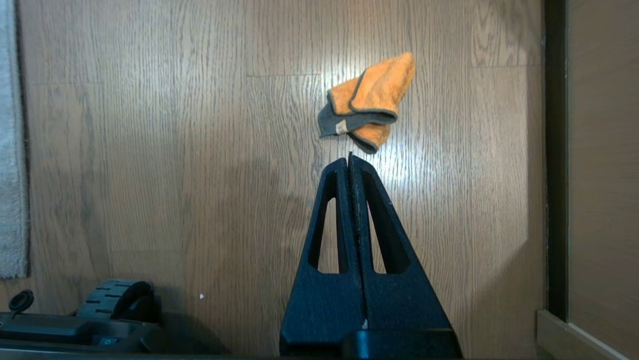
> Of the spot at pixel x=231, y=109 and the spot at pixel x=614, y=137, which has the smaller depth?
the spot at pixel x=614, y=137
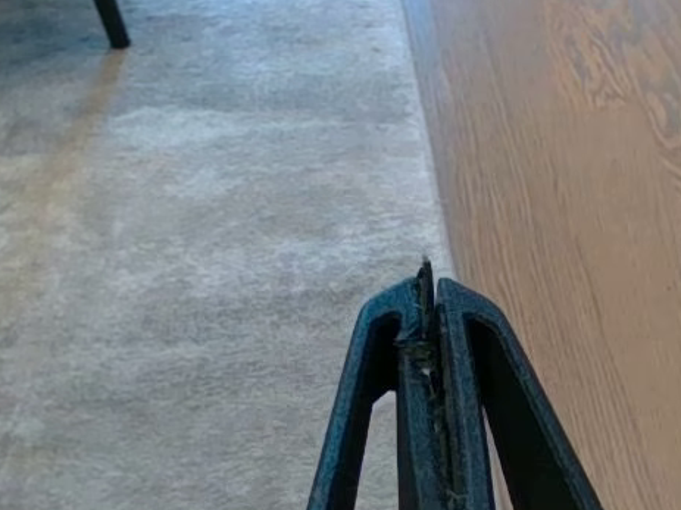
> Of the spot at pixel x=46, y=344 and the spot at pixel x=308, y=85, which has the smaller depth?
the spot at pixel x=46, y=344
